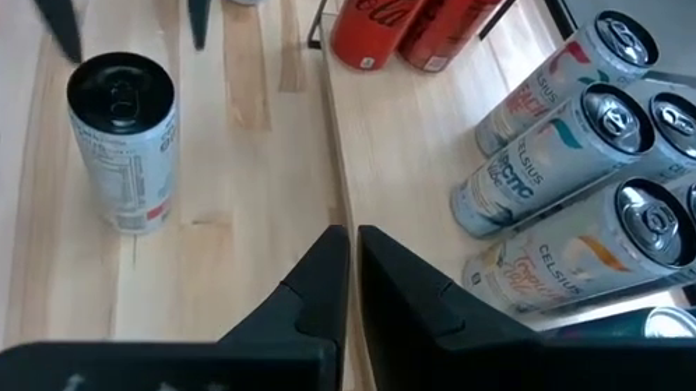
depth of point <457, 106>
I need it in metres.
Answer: 0.474 m
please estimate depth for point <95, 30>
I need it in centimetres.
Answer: 41.8 cm
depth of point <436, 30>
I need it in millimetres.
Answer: 421 mm
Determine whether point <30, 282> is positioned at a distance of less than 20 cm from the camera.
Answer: no
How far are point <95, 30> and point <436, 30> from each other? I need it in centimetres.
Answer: 32.9 cm
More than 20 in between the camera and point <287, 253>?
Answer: no
